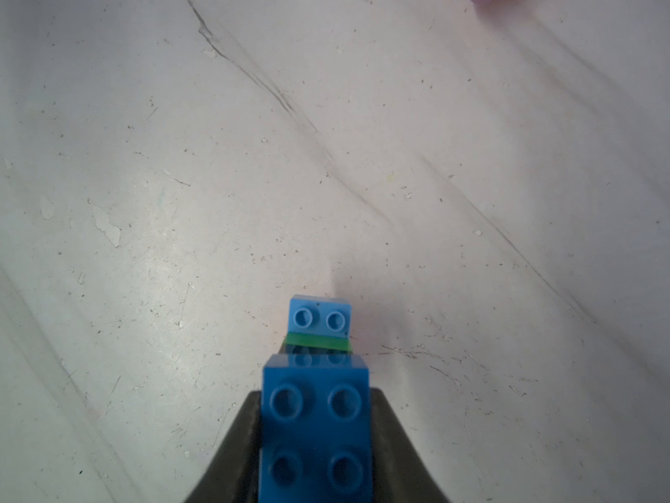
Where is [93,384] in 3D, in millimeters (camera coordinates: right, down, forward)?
(-174, 89, 191)

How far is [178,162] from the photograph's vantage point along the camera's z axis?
199 mm

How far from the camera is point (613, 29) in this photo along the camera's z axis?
0.220 m

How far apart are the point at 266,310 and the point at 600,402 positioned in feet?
0.774

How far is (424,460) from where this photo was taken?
202mm

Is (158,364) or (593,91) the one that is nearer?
(158,364)

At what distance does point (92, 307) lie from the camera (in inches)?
7.57

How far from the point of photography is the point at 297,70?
0.207m

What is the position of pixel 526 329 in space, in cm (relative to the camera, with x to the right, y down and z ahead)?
(13.2, 5.0, 20.9)

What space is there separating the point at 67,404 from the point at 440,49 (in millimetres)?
363

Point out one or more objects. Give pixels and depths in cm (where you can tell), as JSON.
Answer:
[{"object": "top blue brick", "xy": [317, 430], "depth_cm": 7.8}, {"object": "green brick", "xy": [317, 343]}]

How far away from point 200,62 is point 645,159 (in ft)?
1.078

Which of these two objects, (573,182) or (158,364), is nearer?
(158,364)

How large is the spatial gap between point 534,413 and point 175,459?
0.821 ft

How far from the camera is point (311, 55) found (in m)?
0.208

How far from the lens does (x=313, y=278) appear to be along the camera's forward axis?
7.95 inches

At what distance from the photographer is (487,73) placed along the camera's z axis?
214 mm
